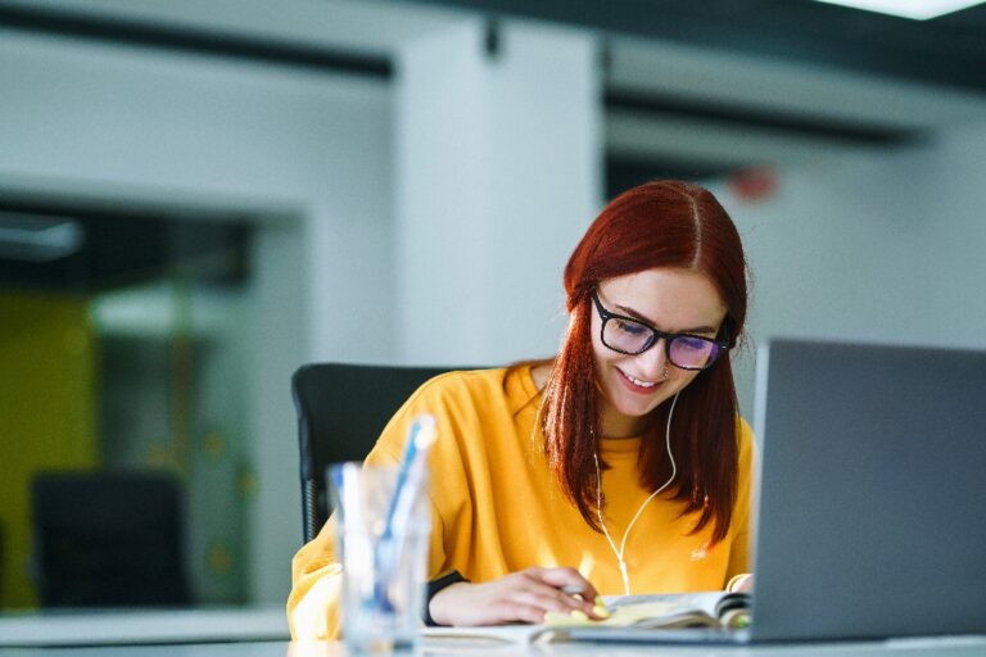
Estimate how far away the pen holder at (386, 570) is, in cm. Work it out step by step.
Edges: (379, 467), (379, 655)
Actual size parallel to the image plane ≈ 16.2 cm
Size in the image = 655 - 467 = 188 px
Focal length ≈ 1310 px
Depth = focal length * actual size / size in the image = 1310 * 16.2 / 188 = 112.9 cm
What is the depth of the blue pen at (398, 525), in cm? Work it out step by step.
Edges: (425, 414), (377, 608)
Actual size parallel to the image plane ≈ 17.1 cm
Size in the image = sqrt((425 - 377)^2 + (608 - 414)^2) = 200 px
Depth = focal length * actual size / size in the image = 1310 * 17.1 / 200 = 112.0 cm
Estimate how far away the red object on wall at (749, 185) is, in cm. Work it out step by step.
Edges: (727, 185), (777, 185)
Actual size parallel to the image plane ≈ 28.1 cm
Size in the image = 777 - 727 = 50 px
Depth = focal length * actual size / size in the image = 1310 * 28.1 / 50 = 736.2 cm
